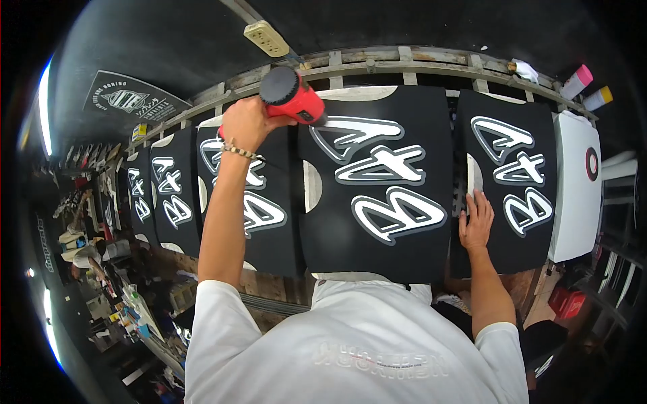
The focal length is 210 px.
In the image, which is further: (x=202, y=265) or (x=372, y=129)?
(x=372, y=129)

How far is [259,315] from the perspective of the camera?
1.63 metres

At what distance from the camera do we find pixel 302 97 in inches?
12.27

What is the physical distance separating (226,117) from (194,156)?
0.50 meters

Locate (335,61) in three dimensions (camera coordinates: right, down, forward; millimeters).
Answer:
(3, -430, 526)

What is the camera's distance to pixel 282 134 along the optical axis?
56.5 centimetres

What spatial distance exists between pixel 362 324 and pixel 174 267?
2805 mm

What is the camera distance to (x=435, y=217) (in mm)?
510

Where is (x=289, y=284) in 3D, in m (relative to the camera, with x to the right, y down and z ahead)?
(-0.355, 0.634, 1.492)

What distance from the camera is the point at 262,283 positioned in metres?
1.52

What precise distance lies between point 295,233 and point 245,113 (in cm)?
39.2

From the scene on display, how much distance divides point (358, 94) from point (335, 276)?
0.53 meters

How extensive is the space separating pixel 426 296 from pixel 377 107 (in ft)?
1.83

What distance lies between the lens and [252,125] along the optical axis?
30.5 cm

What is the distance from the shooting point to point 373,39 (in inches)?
18.17

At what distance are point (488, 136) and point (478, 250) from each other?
314mm

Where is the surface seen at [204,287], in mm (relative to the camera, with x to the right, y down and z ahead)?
(-205, 133, 259)

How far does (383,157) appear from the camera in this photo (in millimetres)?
519

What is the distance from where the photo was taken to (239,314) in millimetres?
264

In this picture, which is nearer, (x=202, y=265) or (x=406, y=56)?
(x=202, y=265)
